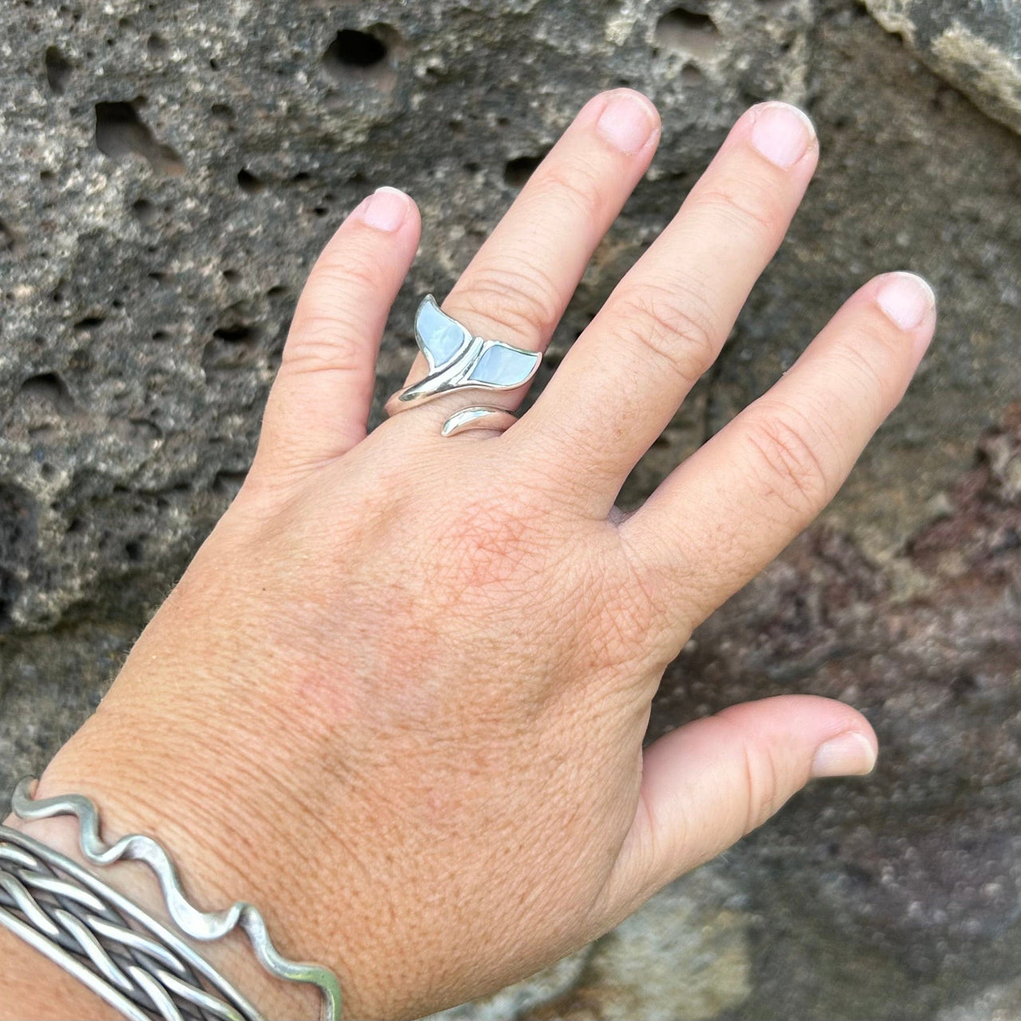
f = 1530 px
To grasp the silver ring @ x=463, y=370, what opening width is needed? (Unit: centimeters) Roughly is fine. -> The silver ring @ x=463, y=370 has a width of 2 centimeters.
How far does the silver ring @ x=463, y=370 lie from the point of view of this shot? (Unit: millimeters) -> The silver ring @ x=463, y=370 sits 259 millimeters from the camera.
